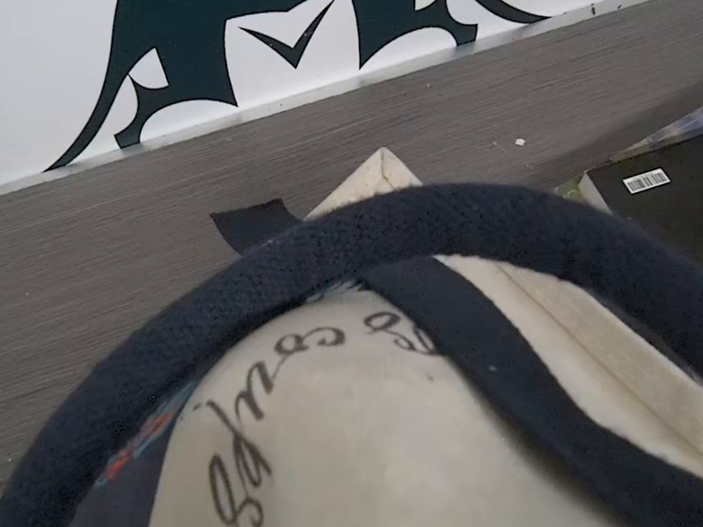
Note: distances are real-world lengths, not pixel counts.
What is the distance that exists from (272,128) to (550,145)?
0.765 feet

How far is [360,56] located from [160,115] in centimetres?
19.5

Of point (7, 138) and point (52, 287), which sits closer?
point (52, 287)

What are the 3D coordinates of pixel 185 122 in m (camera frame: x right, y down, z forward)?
(-0.161, -0.126, 0.516)

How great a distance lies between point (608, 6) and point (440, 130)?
0.235 meters

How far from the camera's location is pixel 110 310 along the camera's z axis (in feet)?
1.325

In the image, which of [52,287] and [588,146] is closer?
[52,287]

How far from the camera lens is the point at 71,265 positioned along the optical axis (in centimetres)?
42.6

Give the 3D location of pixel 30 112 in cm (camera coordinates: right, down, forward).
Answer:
(-28.0, -12.4, 45.5)

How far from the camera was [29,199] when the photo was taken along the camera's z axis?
0.462 meters

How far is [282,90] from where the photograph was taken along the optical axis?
1.735 ft

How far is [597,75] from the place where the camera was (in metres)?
0.514

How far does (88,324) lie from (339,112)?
0.901 feet

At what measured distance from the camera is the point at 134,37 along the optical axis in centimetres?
44.2

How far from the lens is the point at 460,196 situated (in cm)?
10.4

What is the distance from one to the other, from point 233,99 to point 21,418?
31.6 cm

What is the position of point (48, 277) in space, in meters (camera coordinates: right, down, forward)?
(-0.246, 0.010, 0.420)

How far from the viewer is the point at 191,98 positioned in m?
0.502

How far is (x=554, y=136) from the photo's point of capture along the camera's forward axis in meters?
0.480

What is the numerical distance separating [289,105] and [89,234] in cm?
21.3
